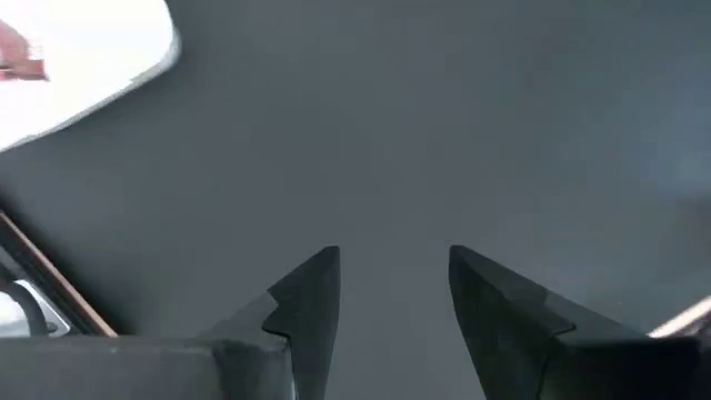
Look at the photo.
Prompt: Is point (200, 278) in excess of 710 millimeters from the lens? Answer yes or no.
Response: no

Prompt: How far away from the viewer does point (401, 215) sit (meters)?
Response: approx. 0.325 meters

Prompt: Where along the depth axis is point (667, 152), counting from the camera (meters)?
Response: approx. 0.386 meters

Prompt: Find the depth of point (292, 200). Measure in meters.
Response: approx. 0.296 meters

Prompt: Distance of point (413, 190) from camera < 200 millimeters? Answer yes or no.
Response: no

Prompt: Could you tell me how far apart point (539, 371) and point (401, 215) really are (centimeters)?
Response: approx. 26.5 centimeters

